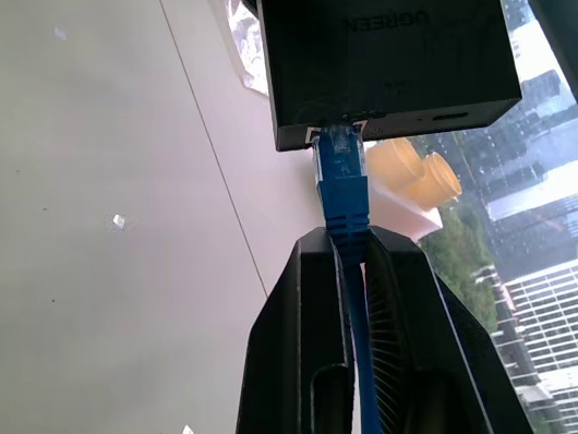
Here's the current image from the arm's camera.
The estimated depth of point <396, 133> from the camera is 10 cm.
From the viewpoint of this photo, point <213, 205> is 31 cm away.
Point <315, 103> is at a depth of 9 cm.
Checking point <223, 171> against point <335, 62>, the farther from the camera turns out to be point <223, 171>.
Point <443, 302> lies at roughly 7 cm from the camera.
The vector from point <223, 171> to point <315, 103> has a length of 27 cm.
